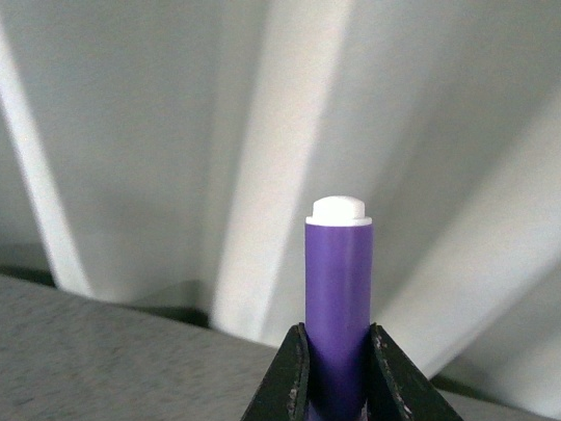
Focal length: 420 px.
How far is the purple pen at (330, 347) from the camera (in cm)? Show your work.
True size ≈ 1.2 cm
Edges: (310, 347), (363, 348)
Size in the image = √((363 − 310)² + (348 − 347)²) = 53 px
Distance from the camera = focal length × true size / size in the image = 420 × 1.2 / 53 = 9.5 cm
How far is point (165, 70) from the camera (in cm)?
23.6
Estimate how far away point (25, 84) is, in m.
0.205
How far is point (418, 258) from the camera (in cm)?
30.0
